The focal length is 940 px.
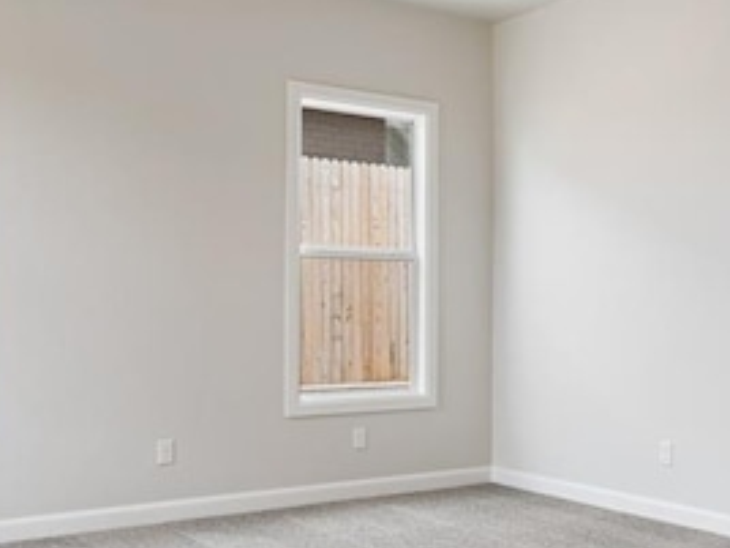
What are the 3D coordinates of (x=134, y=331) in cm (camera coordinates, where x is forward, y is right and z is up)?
(504, -116, -30)

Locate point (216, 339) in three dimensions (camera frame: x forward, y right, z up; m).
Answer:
(5.26, -0.78, -0.36)

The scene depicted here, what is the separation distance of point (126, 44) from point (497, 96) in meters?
2.34

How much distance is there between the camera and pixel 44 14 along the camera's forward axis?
489 centimetres

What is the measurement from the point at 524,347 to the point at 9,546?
303cm

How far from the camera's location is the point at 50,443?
484 centimetres

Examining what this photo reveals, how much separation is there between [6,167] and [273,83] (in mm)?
1490

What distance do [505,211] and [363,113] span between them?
1.10 m

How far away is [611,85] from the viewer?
522 cm

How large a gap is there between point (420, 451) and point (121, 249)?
215 centimetres

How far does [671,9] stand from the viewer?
15.9 ft

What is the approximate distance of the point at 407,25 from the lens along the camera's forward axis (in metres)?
5.89

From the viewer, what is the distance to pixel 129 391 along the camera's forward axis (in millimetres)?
5018

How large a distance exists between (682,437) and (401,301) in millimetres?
2022

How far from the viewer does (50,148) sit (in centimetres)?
487

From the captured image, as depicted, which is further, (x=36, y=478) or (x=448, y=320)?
(x=448, y=320)

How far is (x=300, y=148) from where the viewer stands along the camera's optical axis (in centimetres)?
561

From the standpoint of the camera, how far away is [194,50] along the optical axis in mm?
5249

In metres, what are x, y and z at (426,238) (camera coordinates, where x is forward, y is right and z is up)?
(5.92, 0.40, 0.22)

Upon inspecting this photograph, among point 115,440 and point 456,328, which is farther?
point 456,328

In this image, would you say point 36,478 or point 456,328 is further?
point 456,328
